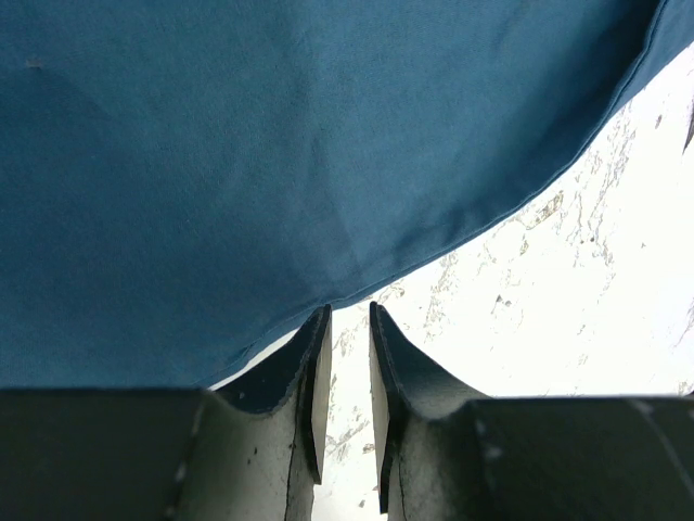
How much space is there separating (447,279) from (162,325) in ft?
0.395

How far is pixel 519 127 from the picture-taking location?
0.180 metres

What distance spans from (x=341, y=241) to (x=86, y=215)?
0.082 m

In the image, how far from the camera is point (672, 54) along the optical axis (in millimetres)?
192

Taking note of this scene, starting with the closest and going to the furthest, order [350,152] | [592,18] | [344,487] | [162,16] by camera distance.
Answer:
[162,16] < [350,152] < [592,18] < [344,487]

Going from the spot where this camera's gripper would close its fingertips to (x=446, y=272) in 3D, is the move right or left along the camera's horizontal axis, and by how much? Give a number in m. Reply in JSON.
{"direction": "right", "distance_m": 0.044}

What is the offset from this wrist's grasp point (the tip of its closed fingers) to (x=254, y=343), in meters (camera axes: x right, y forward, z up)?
(-0.035, 0.008, -0.012)

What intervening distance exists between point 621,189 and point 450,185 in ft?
0.408

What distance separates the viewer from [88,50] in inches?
4.09

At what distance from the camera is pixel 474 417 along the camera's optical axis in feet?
0.106

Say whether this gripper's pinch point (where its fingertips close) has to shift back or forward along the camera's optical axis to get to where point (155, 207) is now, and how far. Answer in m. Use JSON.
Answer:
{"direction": "back", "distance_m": 0.024}

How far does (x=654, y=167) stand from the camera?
24.1 centimetres

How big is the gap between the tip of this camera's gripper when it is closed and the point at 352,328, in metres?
0.032

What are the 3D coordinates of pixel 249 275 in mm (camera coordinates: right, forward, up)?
(-36, 148, -5)

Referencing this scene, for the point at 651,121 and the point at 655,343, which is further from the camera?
the point at 655,343

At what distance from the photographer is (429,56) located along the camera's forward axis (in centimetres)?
14.5

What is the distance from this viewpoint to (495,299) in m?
0.218

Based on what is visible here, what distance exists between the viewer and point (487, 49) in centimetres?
15.4

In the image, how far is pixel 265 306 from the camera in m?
0.155

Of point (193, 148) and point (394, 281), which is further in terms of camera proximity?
point (394, 281)

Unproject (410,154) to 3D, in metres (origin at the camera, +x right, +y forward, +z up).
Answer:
(0.021, 0.159, 0.040)

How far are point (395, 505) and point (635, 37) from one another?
21.3 centimetres

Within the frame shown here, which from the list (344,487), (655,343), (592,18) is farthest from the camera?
(655,343)

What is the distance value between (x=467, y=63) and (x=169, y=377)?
154mm

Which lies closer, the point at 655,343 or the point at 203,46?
the point at 203,46

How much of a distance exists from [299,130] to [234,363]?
0.086m

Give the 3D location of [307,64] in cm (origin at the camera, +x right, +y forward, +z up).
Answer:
(-1.4, 12.9, 6.0)
